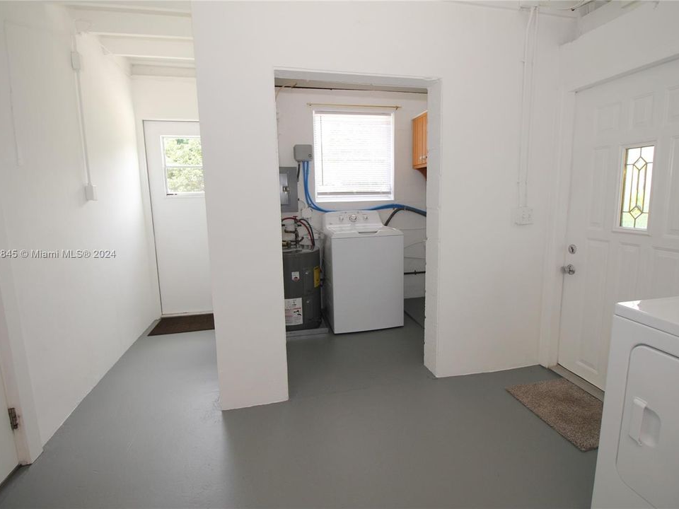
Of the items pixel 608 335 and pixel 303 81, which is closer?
pixel 608 335

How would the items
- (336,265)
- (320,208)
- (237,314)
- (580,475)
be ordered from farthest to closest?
1. (320,208)
2. (336,265)
3. (237,314)
4. (580,475)

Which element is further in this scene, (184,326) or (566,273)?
(184,326)

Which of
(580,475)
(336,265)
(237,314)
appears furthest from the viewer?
(336,265)

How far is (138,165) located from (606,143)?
13.3 feet

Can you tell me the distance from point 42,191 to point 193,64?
2.26 meters

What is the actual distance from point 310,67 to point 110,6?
147 cm

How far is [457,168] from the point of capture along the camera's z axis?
7.51 feet

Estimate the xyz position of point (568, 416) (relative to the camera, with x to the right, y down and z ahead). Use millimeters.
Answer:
(1365, 962, 2001)

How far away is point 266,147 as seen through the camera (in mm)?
2007

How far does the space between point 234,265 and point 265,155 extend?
69cm

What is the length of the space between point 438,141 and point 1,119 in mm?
2409

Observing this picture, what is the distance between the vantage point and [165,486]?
1620mm

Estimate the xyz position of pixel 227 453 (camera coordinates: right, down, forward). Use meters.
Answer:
(-0.60, 1.06, 1.83)

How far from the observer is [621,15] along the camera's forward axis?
1930mm

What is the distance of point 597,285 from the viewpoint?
2.25 meters

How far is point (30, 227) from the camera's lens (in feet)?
6.15

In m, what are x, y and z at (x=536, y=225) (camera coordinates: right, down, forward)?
(1.44, -0.22, 2.46)

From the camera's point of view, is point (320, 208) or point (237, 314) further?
point (320, 208)

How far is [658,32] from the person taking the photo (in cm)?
175

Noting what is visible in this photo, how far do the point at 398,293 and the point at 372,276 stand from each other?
1.11ft

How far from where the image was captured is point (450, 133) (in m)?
2.25

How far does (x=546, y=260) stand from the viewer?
8.23 feet
